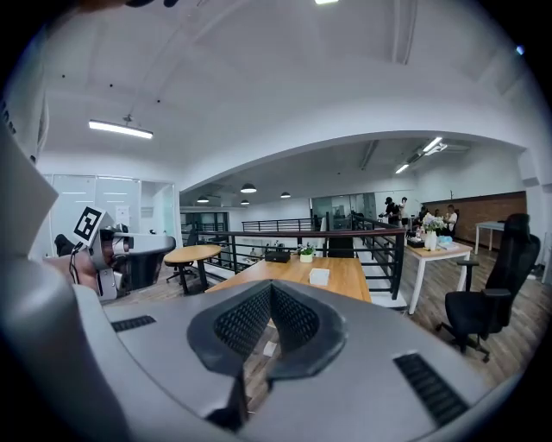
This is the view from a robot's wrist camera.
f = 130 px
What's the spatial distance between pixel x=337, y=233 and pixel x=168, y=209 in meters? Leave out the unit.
4.29

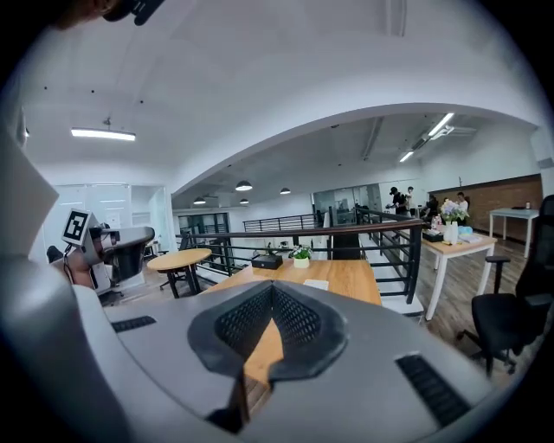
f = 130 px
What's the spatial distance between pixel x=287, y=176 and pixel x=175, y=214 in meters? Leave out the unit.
5.85

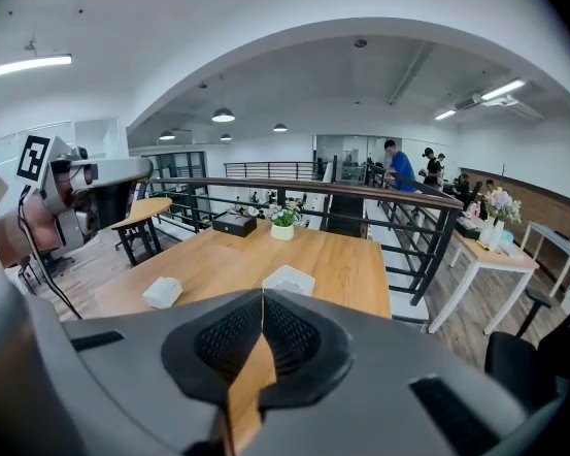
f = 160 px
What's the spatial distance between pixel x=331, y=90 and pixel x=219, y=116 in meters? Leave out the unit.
3.62

